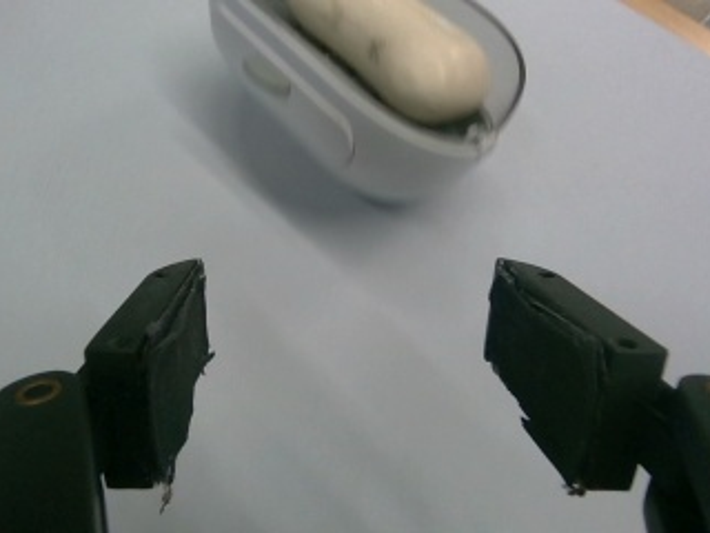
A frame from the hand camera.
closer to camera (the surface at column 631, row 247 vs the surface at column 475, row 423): surface at column 475, row 423
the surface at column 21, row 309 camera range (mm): 166
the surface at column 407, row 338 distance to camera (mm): 188
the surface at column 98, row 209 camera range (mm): 188
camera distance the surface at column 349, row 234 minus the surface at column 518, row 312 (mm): 111
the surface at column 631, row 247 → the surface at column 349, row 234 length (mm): 126
